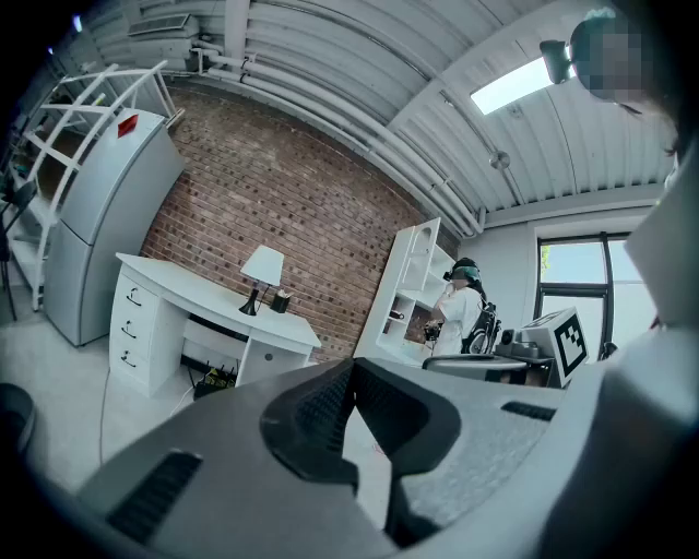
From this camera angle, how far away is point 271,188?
1.25 meters

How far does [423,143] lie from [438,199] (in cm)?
67.8

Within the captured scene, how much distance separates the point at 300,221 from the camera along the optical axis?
1.37m

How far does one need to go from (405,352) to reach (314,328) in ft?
3.28

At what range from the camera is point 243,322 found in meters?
0.65

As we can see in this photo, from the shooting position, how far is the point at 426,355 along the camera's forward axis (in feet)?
5.82

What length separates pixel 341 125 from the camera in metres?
1.25

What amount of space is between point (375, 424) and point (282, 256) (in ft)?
2.85

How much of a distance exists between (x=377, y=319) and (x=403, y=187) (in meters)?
1.63

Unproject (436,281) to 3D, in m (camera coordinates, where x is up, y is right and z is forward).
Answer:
(-0.040, 0.907, 1.647)

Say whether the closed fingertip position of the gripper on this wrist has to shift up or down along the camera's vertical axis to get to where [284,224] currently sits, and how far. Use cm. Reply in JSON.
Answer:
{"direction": "up", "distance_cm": 50.2}

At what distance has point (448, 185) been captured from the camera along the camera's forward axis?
187.1 centimetres

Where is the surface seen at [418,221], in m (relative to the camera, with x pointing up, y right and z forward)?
(0.726, 0.871, 1.982)

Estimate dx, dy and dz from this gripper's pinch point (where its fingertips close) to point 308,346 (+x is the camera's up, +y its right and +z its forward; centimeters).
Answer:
(-30.7, -22.8, 69.7)

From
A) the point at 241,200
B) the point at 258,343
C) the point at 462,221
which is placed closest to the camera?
the point at 258,343

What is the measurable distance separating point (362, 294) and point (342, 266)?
0.34 m

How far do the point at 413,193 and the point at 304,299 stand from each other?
183.5 centimetres

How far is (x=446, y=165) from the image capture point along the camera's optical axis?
1634 millimetres

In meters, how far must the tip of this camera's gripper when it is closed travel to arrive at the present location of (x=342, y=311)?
1.45

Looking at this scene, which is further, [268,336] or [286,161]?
[286,161]

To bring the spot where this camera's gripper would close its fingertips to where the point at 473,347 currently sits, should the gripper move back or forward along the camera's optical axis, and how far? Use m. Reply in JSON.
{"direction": "forward", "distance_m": 0.777}

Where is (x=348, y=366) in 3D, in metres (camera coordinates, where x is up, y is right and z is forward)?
(-0.057, -0.001, 0.098)

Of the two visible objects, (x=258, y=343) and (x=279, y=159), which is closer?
(x=258, y=343)

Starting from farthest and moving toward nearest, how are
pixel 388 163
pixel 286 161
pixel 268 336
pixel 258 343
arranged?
pixel 388 163, pixel 286 161, pixel 258 343, pixel 268 336

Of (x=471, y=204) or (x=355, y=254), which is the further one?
(x=471, y=204)

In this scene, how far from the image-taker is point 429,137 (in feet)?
4.53

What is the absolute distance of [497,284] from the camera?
168.3cm
